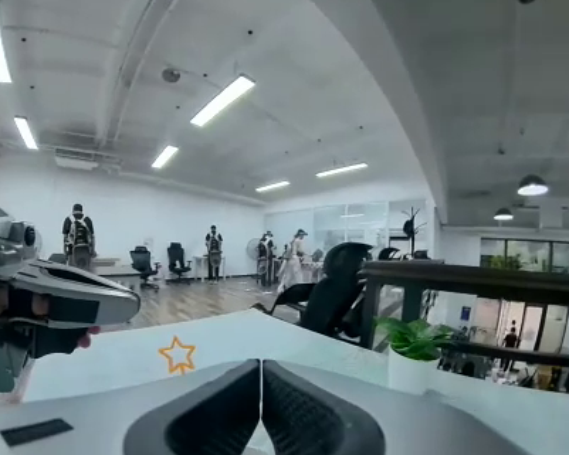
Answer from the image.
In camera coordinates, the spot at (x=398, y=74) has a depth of 1.15 m.
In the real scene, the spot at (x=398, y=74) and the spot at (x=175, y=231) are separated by 5.46 m, point to point.
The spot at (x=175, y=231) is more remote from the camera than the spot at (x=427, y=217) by 1.18 m.
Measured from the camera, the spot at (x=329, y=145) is 4.59 m away.
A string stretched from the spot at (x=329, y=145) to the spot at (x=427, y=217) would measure 2.54 m.
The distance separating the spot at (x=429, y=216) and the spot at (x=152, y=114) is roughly 5.55 m.
